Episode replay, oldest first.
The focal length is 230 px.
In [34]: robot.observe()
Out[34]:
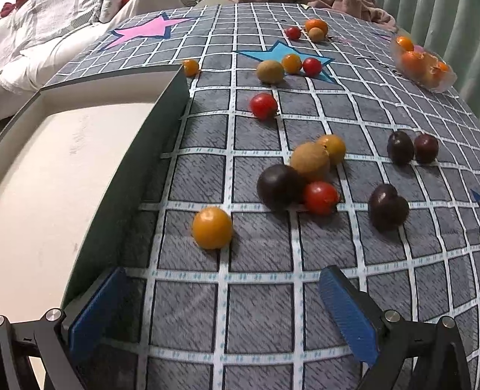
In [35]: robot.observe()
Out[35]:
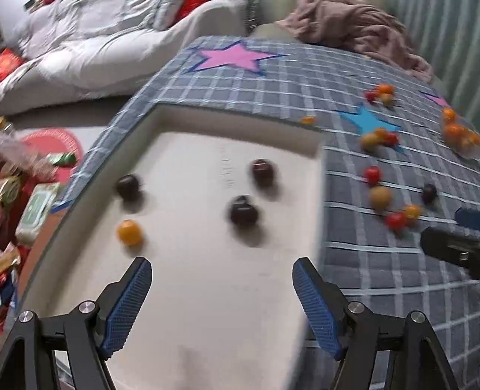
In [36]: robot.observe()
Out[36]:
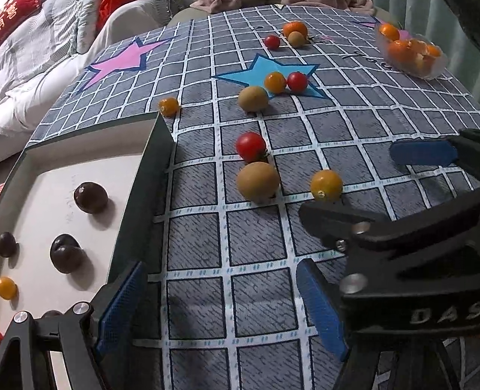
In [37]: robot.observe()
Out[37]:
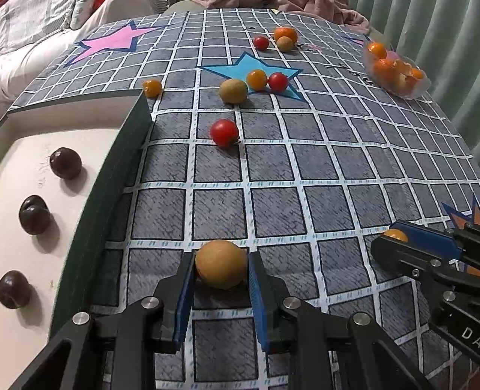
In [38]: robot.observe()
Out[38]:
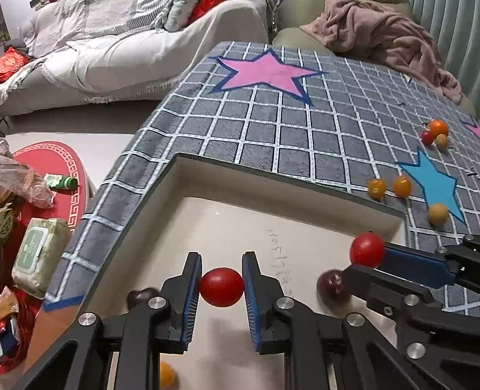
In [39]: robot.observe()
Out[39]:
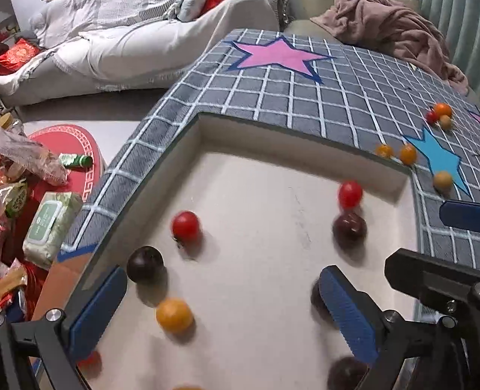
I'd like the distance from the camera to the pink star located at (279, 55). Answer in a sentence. From the lens, the pink star located at (279, 55) is about 37.6 cm away.
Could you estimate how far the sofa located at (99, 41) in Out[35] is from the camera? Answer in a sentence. Seen from the camera, the sofa located at (99, 41) in Out[35] lies at a depth of 96.1 cm.
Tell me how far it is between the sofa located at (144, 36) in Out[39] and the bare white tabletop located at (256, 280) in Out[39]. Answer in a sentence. Going straight from the sofa located at (144, 36) in Out[39] to the bare white tabletop located at (256, 280) in Out[39] covers 115.2 cm.
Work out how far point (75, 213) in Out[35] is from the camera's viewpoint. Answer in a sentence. The range from the camera to point (75, 213) in Out[35] is 17.0 cm.
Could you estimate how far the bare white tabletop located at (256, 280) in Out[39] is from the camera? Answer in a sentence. The bare white tabletop located at (256, 280) in Out[39] sits 14.7 cm from the camera.
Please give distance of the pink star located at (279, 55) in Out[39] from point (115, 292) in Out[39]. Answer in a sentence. Going straight from the pink star located at (279, 55) in Out[39] to point (115, 292) in Out[39] covers 44.3 cm.
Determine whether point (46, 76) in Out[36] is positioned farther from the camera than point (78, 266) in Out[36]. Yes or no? Yes
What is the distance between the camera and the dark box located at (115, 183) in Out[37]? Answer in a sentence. The dark box located at (115, 183) in Out[37] has a depth from the camera of 13.7 cm.
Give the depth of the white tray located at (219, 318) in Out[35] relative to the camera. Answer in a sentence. Looking through the camera, the white tray located at (219, 318) in Out[35] is about 15.1 cm away.
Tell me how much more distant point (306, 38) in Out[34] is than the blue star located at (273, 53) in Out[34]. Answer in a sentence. Measured from the camera, point (306, 38) in Out[34] sits behind the blue star located at (273, 53) in Out[34] by 4.4 cm.
